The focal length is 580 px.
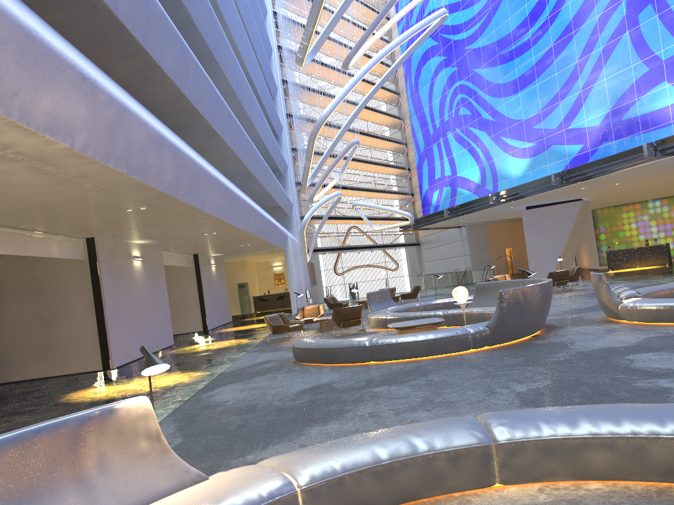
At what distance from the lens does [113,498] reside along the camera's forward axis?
3.33 m

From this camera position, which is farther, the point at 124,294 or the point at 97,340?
the point at 124,294

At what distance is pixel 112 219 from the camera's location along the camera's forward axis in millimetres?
12597

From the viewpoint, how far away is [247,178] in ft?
89.5

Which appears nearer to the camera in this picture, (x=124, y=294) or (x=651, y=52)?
(x=124, y=294)

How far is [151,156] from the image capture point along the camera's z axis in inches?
359

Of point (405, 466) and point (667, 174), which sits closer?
point (405, 466)

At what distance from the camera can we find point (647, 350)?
814 centimetres

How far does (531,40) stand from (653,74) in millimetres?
7640

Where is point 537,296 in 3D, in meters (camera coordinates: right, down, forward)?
(3.62, 0.43, 10.55)

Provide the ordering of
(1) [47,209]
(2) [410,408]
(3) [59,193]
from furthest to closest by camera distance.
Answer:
(1) [47,209], (3) [59,193], (2) [410,408]

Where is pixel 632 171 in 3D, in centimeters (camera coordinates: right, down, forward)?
(1178, -401, 2327)

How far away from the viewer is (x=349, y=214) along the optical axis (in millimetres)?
49248

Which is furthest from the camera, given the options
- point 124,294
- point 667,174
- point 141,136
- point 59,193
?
point 667,174

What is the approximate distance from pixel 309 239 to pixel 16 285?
30.0m

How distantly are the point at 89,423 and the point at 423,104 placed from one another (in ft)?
124

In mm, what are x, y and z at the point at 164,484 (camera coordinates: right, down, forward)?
(-1057, 1298, 3570)

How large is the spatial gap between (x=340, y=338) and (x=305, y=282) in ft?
80.3

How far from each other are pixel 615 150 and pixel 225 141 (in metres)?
15.8

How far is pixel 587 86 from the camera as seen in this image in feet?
80.1

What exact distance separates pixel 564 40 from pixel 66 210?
22.7 metres

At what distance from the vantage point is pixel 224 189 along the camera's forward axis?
14.4 m

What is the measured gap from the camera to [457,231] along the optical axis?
4760 centimetres
